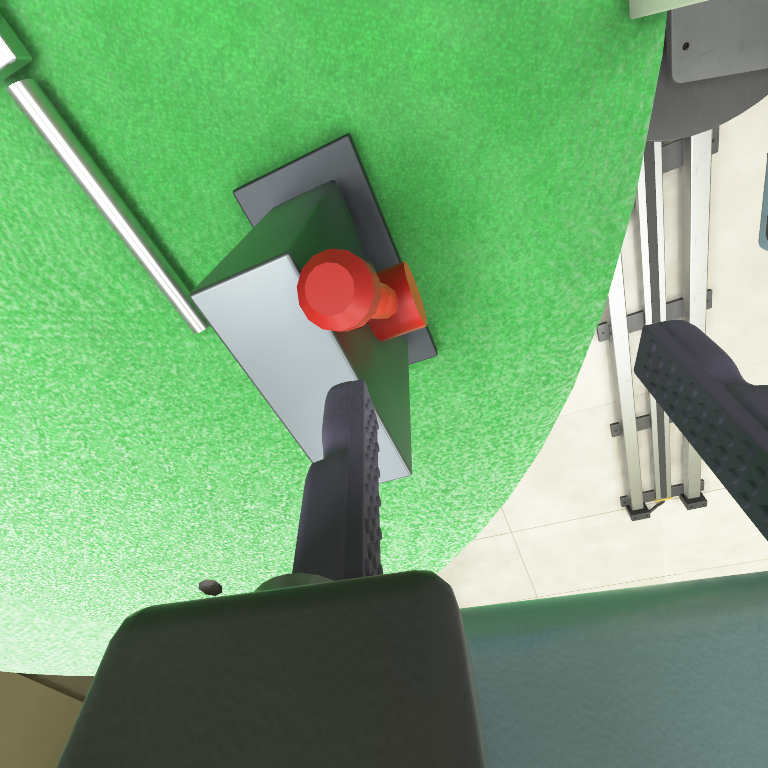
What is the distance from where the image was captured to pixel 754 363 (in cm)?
128.0

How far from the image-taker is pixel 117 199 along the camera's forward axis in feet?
0.955

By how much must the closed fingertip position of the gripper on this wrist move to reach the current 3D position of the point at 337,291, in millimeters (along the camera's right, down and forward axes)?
(-15, -39, 38)

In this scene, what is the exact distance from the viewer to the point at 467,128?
26.9 centimetres

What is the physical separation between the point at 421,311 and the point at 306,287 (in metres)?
0.111

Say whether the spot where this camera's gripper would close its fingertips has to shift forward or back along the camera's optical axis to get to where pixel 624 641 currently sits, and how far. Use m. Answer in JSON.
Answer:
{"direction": "back", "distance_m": 0.073}

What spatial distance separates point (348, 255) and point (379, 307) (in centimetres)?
4.6

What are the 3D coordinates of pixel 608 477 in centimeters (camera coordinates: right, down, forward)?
(86.2, 35.9, 160.0)

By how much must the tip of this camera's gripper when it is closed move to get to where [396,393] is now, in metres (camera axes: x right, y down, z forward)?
(0.011, 0.002, 0.142)

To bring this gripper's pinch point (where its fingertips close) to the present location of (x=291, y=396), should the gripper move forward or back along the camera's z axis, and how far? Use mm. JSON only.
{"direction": "forward", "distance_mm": 87}

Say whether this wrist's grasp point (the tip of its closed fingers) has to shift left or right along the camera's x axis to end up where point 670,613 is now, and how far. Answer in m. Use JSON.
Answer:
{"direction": "right", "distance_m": 0.035}

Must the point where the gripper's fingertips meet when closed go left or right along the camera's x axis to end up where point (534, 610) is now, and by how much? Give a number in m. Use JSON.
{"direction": "right", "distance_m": 0.021}

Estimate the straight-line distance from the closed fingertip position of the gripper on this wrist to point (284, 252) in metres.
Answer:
0.081

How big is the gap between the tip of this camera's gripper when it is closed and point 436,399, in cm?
28.8

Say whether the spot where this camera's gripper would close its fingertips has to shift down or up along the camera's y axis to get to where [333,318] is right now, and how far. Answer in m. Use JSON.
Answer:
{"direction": "up", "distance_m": 0.029}

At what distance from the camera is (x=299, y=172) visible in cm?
27.8

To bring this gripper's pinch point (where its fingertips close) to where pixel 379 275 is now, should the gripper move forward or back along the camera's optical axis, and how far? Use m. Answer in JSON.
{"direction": "forward", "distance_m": 0.129}

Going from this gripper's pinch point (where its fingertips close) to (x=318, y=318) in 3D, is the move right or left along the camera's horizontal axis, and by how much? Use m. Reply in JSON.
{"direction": "left", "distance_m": 0.023}

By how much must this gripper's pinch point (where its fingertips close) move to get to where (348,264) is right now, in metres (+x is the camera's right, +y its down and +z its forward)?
(-0.010, -0.049, 0.038)
